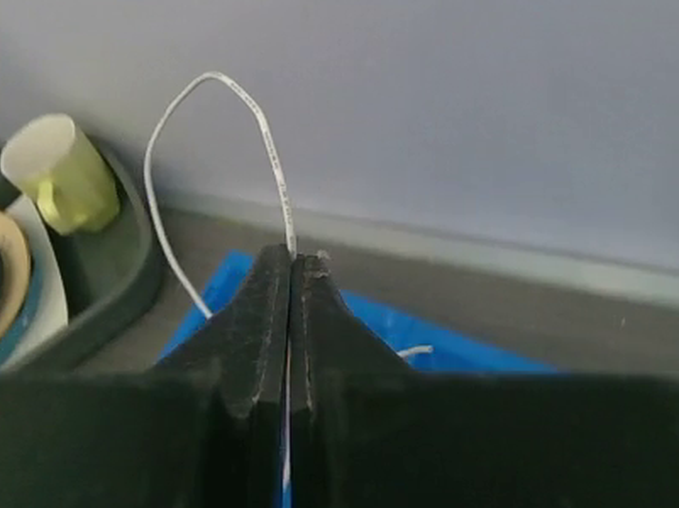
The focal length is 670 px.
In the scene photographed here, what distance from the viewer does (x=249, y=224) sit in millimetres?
649

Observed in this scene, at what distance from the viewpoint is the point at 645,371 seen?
0.476m

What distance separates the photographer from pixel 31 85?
25.22 inches

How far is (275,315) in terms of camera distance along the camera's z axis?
105 millimetres

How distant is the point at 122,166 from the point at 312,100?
246 millimetres

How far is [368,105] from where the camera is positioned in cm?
48.4

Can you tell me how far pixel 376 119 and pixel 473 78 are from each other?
0.301 ft

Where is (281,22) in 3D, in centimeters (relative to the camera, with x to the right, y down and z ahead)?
(-4.0, -15.8, 44.1)

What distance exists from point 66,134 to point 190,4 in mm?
228

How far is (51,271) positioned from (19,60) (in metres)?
0.207

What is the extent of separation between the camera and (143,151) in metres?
0.671

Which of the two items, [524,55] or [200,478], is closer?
[200,478]

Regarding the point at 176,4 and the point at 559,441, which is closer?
the point at 559,441

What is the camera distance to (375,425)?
3.5cm

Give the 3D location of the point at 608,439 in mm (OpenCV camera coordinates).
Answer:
(13, 9, 35)

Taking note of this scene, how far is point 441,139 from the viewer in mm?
486

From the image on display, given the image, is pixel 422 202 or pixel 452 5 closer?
pixel 452 5

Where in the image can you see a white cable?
(215, 77)
